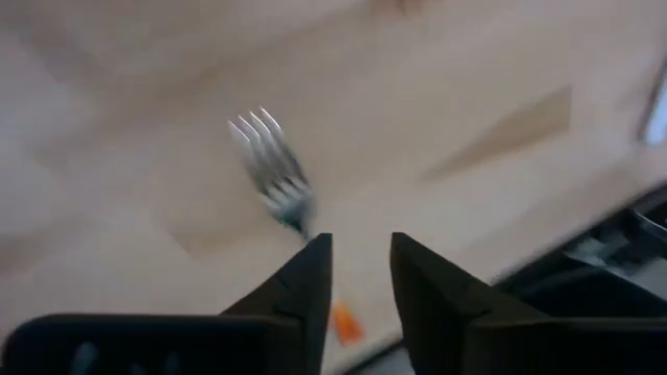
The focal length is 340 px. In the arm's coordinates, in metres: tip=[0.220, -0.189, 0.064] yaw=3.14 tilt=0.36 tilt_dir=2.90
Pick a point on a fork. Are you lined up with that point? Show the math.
Fork: pixel (269, 160)
Going straight down, the gripper lands at: (304, 168)
Gap right in the image: about -0.017 m
Gap up in the image: about 0.007 m
Image right, in the arm's axes = (cos(yaw), sin(yaw)) = (cos(3.14), sin(3.14)) = (-1.000, 0.002)
Image up, in the arm's axes = (-sin(yaw), cos(yaw)) = (-0.002, -1.000)
Move = gap right * image right + gap up * image up = -0.017 * (-1.000, 0.002) + 0.007 * (-0.002, -1.000) = (0.017, -0.007) m
Goal = tip + move = (0.220, -0.189) + (0.017, -0.007) = (0.237, -0.196) m
Distance to move = sqrt(0.017^2 + (-0.007)^2) = 0.018 m
Lined up (within 0.02 m)? 0.018 < 0.02, so yes
